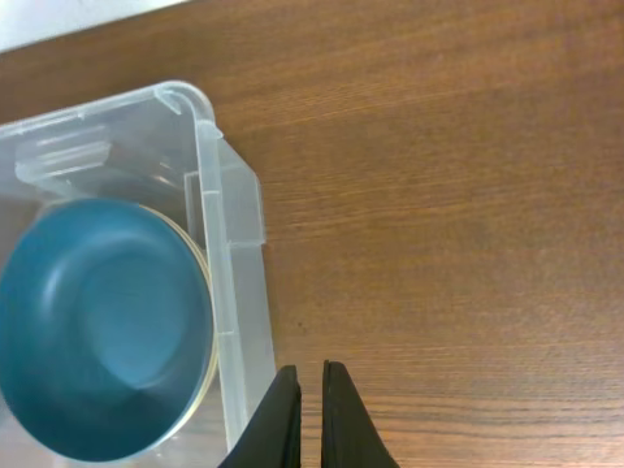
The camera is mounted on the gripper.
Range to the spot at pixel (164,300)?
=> The camera is 354 mm from the spot at pixel (164,300).
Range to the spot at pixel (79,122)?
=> The camera is 270 mm from the spot at pixel (79,122).
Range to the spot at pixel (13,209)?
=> The camera is 413 mm from the spot at pixel (13,209).
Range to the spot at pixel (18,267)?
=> The camera is 350 mm from the spot at pixel (18,267).
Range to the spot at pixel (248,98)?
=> The camera is 392 mm from the spot at pixel (248,98).
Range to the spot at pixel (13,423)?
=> The camera is 413 mm from the spot at pixel (13,423).
